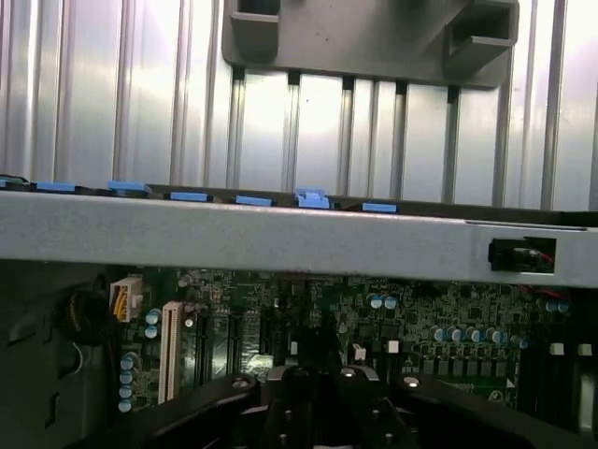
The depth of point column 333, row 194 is 26.4 cm.
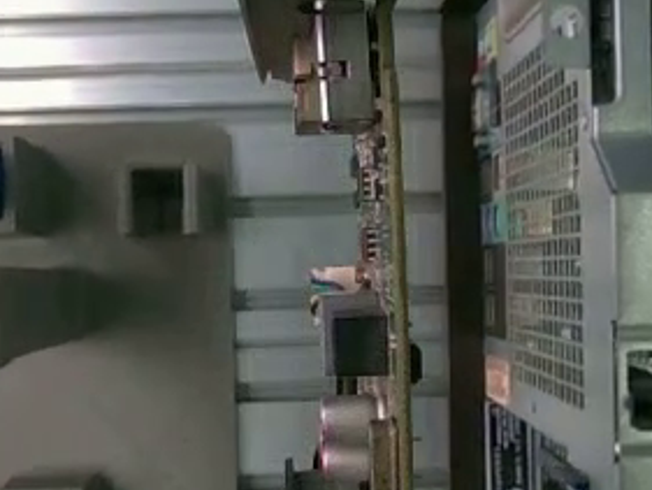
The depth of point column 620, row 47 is 24.3 cm.
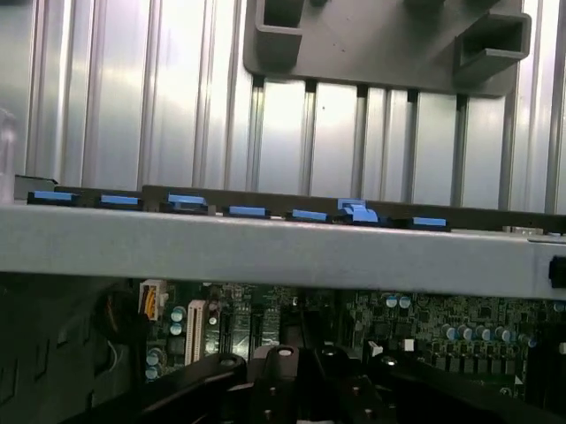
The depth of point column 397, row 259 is 9.2 cm.
